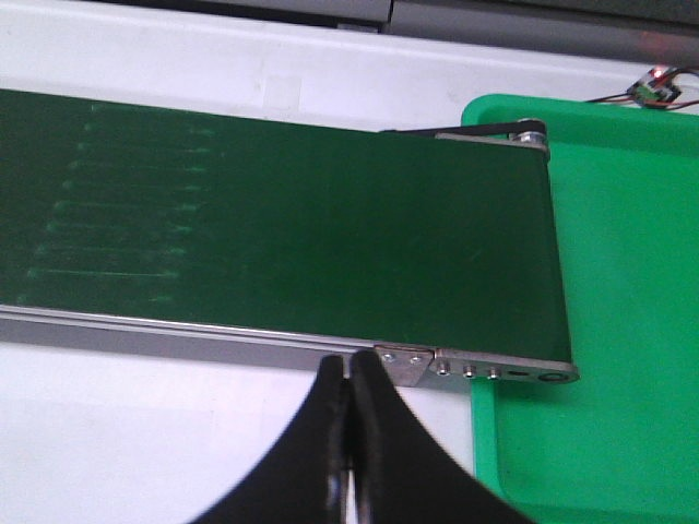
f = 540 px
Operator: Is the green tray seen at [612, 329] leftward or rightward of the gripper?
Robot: Right.
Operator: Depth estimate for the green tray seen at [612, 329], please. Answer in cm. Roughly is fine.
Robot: 38 cm.
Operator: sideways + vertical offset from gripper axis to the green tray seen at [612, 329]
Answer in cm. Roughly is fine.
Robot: Right by 18 cm; down by 12 cm.
